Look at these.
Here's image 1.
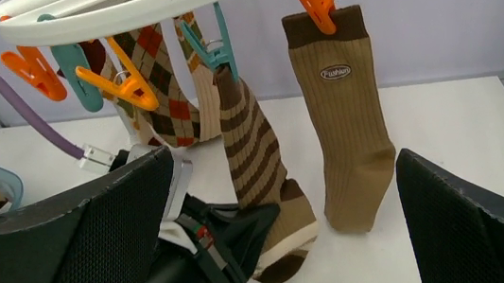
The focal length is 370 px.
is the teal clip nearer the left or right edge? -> left
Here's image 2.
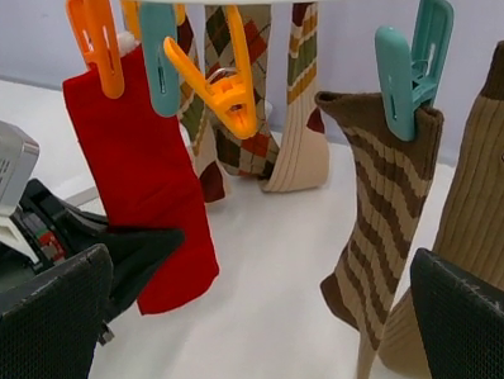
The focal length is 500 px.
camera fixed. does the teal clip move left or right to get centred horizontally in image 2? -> left
